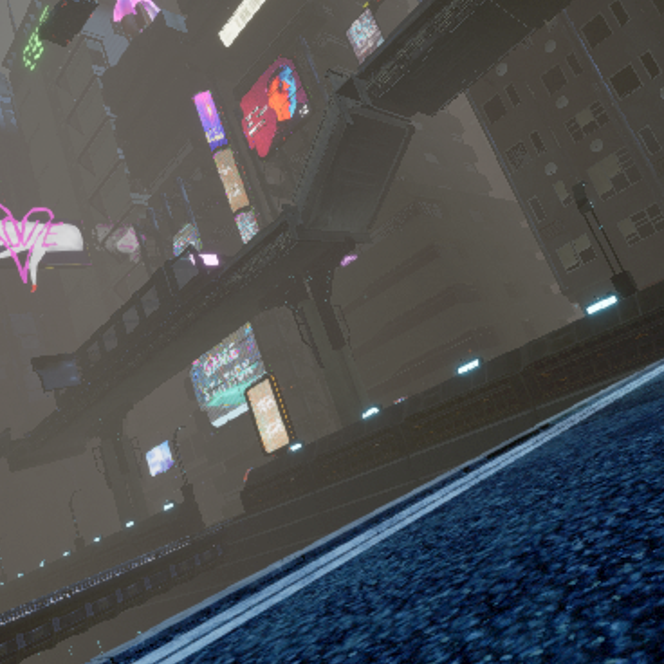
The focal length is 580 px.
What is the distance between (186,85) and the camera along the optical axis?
4970cm

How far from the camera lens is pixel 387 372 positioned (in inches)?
1484

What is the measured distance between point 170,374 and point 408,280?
1966cm

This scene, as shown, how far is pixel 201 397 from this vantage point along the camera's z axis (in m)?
51.8

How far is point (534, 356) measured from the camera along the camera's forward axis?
64.7 ft

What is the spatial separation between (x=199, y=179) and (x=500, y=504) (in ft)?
173

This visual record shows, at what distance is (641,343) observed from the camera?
17064 millimetres

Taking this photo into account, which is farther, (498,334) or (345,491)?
(498,334)

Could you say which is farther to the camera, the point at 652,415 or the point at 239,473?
the point at 239,473

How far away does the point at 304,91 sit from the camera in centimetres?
3783

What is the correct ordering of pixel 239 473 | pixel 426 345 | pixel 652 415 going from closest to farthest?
pixel 652 415 → pixel 426 345 → pixel 239 473

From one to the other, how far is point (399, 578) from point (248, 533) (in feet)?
100

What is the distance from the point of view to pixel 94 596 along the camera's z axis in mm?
27359

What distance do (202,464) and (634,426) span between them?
6059 cm

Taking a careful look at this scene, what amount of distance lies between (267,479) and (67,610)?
32.6 ft

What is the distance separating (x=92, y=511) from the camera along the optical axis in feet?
258

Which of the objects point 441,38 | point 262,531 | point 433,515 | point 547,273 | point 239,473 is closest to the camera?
point 433,515

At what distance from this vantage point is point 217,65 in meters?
47.6

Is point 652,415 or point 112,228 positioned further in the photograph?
point 112,228

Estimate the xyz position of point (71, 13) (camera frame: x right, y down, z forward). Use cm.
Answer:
(-1580, -1953, 3564)

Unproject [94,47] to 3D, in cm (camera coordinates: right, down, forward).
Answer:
(-2925, -3549, 7255)

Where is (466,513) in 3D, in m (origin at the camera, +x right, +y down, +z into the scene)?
(0.69, 0.91, 2.94)

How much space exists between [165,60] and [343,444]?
41.6 meters
